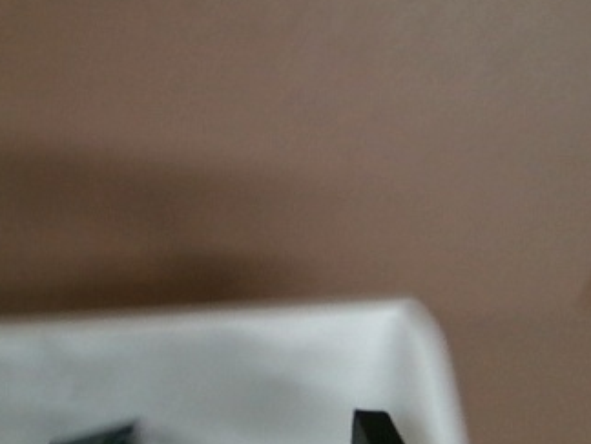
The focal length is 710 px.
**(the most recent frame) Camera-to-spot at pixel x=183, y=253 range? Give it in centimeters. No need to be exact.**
37

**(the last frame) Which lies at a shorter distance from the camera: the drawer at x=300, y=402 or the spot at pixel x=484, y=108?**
drawer at x=300, y=402

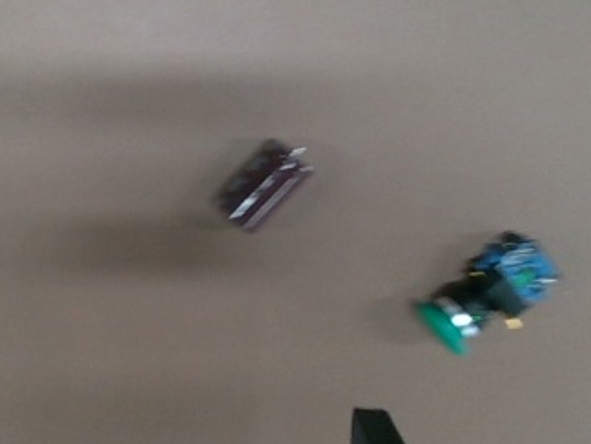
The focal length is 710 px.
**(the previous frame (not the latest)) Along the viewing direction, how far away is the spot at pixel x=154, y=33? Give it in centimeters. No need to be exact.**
35

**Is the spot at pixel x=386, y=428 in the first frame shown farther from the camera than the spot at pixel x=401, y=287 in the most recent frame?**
Nope.

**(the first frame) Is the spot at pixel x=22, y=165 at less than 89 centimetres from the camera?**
Yep.

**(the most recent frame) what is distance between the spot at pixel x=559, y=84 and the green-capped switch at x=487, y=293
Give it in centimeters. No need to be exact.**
13

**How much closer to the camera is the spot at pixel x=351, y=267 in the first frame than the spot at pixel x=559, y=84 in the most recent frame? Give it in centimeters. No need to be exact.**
7

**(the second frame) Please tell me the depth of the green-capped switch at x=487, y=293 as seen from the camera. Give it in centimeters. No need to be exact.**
45

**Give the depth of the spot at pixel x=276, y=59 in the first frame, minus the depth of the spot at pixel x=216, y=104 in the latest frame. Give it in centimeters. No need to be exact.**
-6

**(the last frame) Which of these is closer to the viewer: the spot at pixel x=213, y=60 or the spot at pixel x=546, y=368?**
spot at pixel x=213, y=60

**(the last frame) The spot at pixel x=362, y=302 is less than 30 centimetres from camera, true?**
Nope.

